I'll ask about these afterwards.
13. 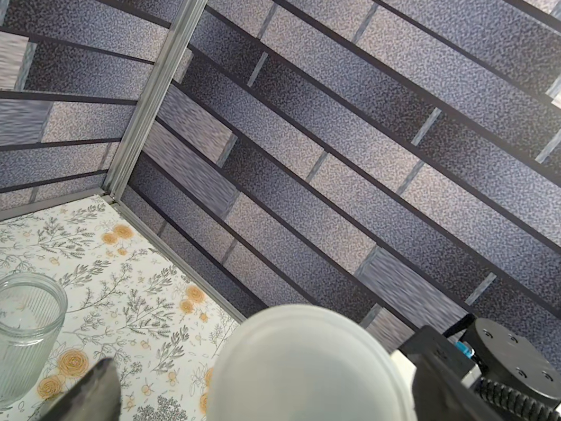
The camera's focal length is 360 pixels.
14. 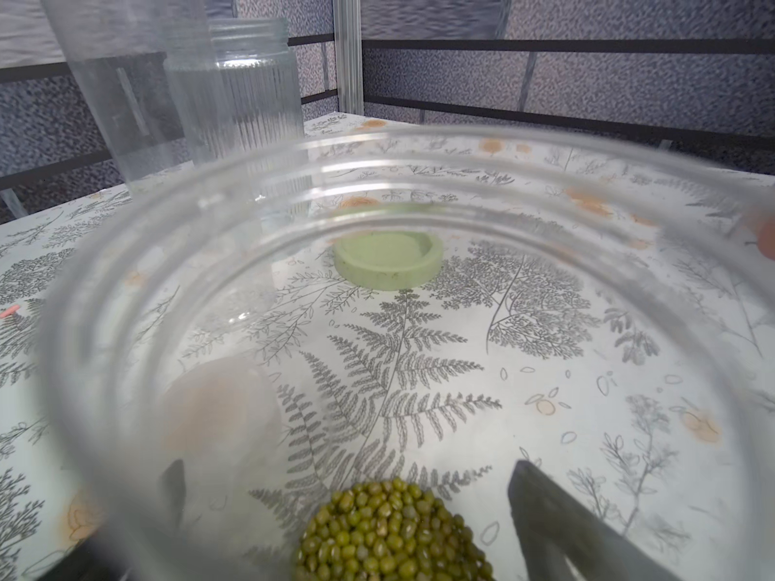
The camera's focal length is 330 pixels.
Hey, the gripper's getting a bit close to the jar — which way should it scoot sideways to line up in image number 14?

right

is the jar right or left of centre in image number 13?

left

